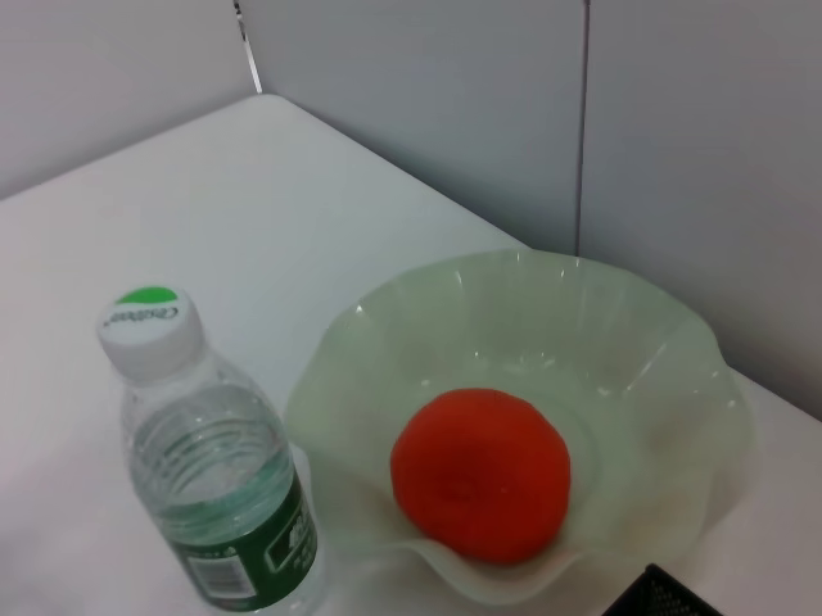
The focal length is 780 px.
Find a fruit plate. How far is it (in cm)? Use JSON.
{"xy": [572, 334], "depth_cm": 44.2}
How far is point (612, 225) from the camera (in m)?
0.500
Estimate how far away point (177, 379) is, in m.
0.279
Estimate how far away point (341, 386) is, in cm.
40.9
